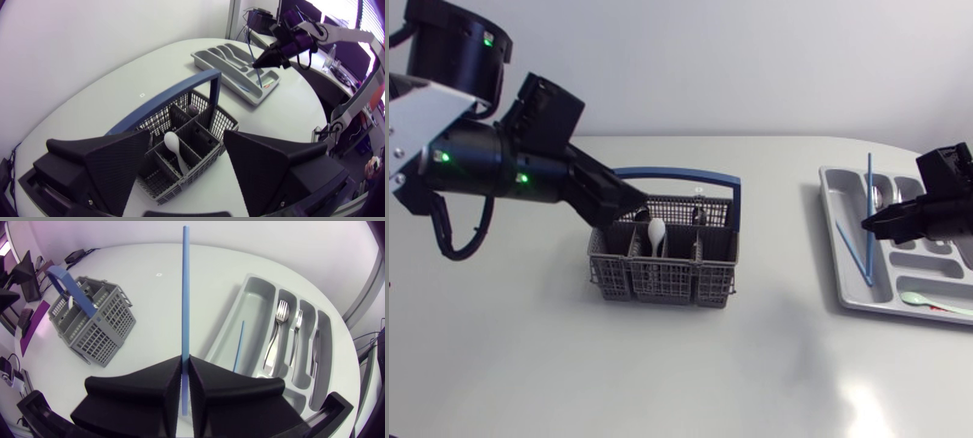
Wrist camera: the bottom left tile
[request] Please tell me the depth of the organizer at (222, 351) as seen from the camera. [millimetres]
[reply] ~262 mm
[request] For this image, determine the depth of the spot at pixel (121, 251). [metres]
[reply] ~0.622 m
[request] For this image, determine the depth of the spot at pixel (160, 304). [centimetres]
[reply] ~35.3 cm
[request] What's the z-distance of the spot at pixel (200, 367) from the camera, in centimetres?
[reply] ~7.1 cm
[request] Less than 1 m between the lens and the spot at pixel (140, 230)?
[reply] yes
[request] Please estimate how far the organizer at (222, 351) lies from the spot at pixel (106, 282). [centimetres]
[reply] ~28.0 cm
